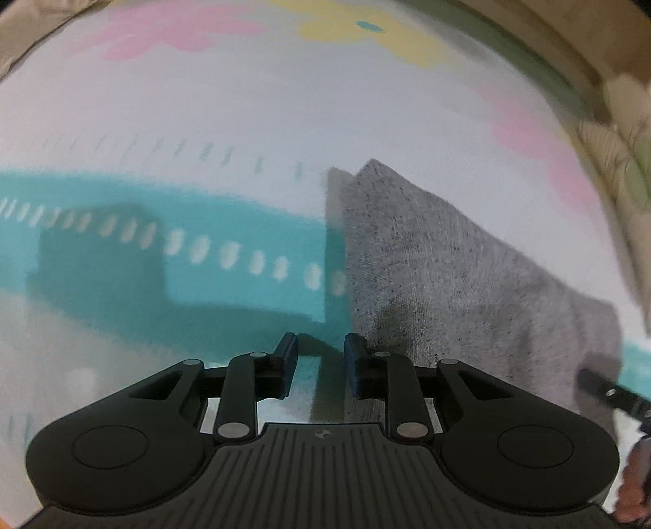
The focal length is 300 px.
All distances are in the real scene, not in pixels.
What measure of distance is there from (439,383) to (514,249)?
167 mm

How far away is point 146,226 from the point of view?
5.58 inches

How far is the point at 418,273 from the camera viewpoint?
0.159 meters

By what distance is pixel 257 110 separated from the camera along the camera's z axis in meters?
0.197

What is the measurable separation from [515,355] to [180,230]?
208mm

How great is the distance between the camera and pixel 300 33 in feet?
0.884

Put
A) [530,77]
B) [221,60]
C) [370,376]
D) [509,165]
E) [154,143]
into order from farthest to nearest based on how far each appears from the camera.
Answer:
1. [530,77]
2. [509,165]
3. [221,60]
4. [154,143]
5. [370,376]

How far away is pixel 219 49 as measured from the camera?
0.226 m

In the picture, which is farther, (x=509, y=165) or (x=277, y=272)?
(x=509, y=165)

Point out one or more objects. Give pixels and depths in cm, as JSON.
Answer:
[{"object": "pants", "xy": [440, 265], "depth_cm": 16.4}]

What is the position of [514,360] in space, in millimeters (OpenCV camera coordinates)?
(116, 52, 155)

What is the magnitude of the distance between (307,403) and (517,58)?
875 millimetres

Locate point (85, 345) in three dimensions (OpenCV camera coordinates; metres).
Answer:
(-0.118, 0.034, 0.110)

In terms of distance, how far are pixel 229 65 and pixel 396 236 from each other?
21.9 centimetres

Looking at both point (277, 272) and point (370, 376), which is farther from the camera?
point (277, 272)

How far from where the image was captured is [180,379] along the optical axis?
0.267 feet

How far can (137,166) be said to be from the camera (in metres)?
0.156

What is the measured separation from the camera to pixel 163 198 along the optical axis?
15.1 cm
